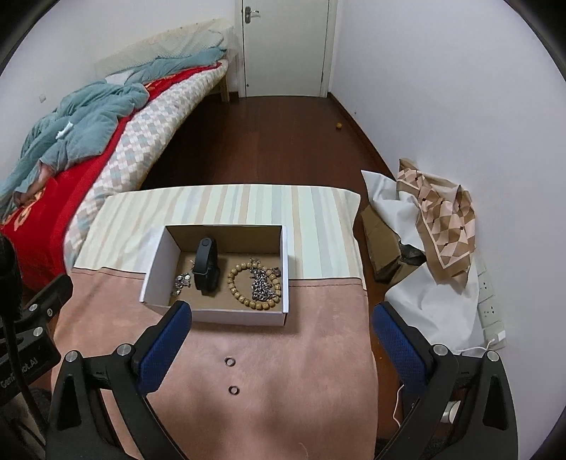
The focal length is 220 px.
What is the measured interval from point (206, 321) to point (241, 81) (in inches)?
87.79

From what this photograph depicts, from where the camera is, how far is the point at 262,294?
0.953ft

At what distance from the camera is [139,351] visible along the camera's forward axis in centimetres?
6.1

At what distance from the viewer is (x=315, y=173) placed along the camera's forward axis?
3.678 feet

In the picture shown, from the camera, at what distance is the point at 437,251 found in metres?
0.554

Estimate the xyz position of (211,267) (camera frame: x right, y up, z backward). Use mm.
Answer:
(-94, -37, -282)

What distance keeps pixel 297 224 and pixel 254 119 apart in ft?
4.851

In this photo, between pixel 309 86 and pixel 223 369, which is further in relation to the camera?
pixel 309 86

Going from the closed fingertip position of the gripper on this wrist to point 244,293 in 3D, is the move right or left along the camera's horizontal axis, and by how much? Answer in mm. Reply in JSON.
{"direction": "left", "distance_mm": 53}

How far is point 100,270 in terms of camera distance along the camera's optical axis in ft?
0.960

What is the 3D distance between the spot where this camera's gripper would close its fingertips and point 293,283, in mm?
181

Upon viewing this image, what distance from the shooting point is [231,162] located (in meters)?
1.165

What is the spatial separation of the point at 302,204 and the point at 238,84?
204.9 cm

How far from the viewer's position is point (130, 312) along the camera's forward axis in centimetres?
26.5

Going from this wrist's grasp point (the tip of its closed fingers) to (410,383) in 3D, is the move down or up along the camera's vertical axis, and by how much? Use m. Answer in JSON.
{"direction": "down", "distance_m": 0.019}

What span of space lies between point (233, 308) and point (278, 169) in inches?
38.46

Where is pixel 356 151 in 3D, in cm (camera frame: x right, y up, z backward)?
(48.9, 58.3, -128.3)

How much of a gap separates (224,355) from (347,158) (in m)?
1.272

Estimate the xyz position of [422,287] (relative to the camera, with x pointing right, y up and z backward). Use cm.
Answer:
(44.7, -14.8, -57.5)

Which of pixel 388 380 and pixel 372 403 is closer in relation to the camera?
pixel 372 403

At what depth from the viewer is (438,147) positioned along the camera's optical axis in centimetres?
63.2

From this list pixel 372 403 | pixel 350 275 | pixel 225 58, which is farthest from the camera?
pixel 225 58

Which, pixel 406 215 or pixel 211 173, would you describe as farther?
pixel 211 173

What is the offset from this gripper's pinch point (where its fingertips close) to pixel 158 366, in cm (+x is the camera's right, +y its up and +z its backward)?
(-4.9, -1.2, 6.5)

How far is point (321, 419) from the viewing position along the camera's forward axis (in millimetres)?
199

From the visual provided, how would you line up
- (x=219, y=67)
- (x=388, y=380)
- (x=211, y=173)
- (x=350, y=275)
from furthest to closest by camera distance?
(x=219, y=67) → (x=211, y=173) → (x=388, y=380) → (x=350, y=275)

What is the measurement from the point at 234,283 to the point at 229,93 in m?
2.196
